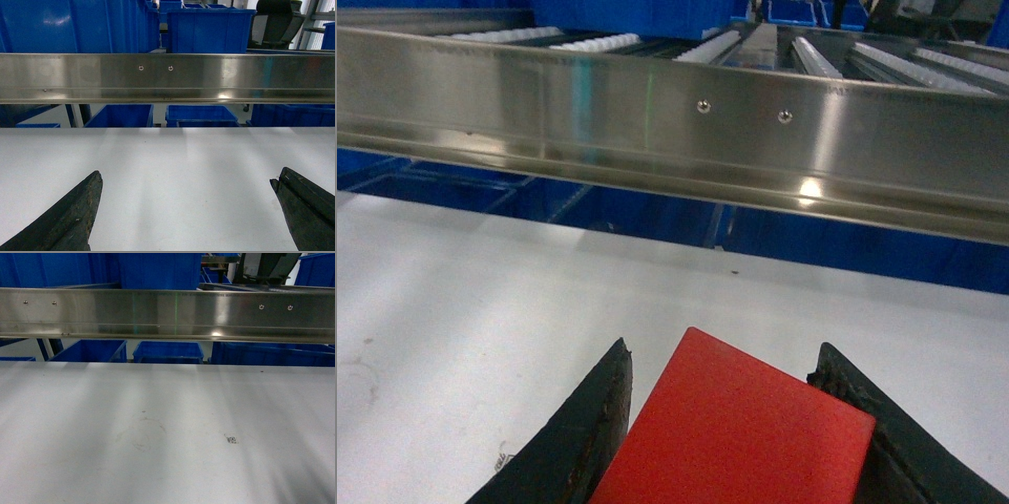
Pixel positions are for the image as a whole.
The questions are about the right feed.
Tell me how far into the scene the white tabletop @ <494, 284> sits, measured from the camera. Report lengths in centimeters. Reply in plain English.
Relative to the camera, the white tabletop @ <494, 284> sits at a depth of 36.6 cm.
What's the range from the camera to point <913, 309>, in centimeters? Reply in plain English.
The distance from the camera to point <913, 309> is 36.6 cm.
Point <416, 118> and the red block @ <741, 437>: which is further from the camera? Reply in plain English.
Of the two, point <416, 118> and the red block @ <741, 437>, the farther is point <416, 118>.
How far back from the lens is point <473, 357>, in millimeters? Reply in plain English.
Point <473, 357> has a depth from the camera of 309 mm.
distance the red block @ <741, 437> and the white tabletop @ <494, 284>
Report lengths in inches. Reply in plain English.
The Euclidean distance from the red block @ <741, 437> to the white tabletop @ <494, 284> measures 13.6 in.
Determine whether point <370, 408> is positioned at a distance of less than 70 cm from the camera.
yes
